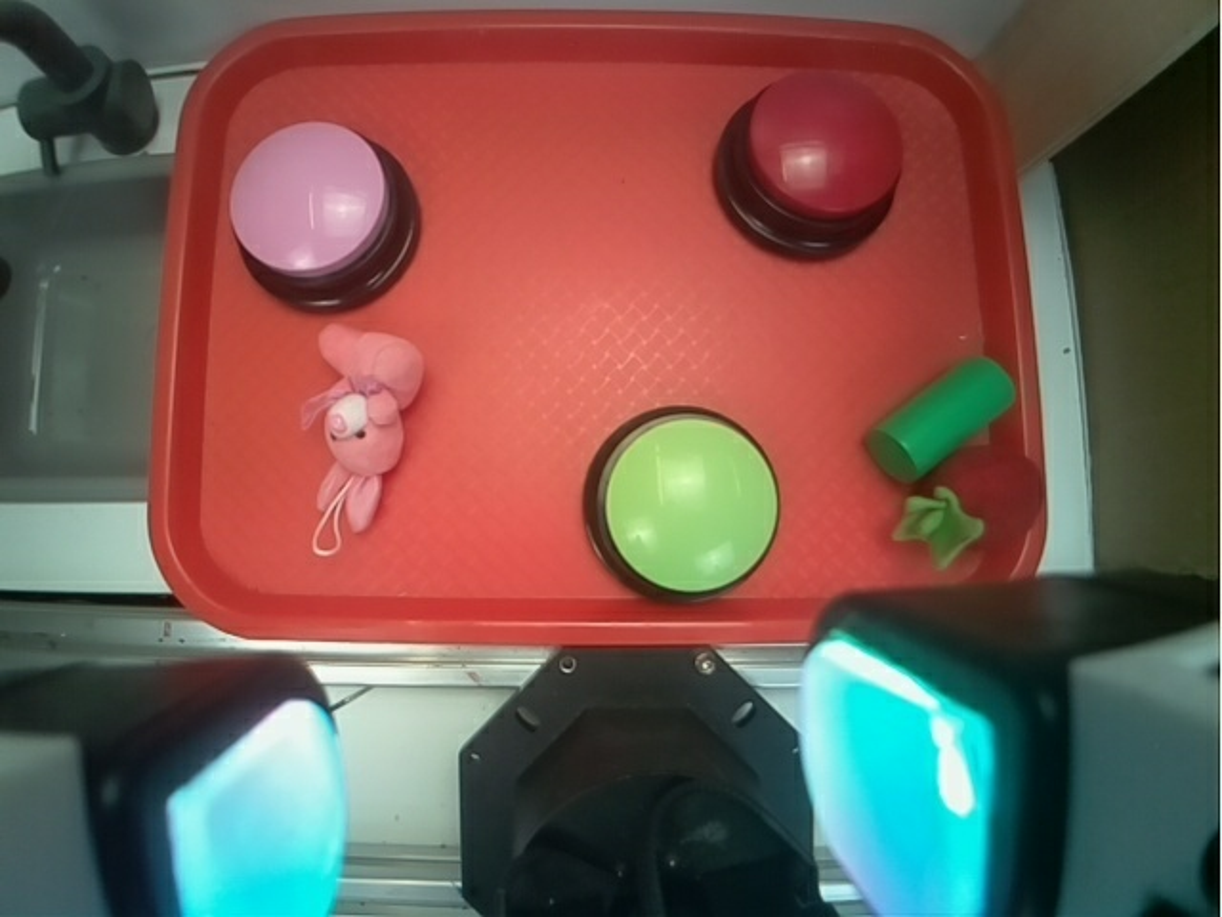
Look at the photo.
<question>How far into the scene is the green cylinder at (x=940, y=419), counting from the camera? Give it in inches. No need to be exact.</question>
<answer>11 in</answer>
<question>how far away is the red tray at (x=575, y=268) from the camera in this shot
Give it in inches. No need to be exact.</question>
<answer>12 in</answer>
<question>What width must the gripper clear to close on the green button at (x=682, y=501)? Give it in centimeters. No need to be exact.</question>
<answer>7 cm</answer>
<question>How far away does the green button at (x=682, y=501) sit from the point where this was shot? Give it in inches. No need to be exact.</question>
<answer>10 in</answer>
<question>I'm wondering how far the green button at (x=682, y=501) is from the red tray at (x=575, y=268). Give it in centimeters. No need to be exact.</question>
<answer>12 cm</answer>
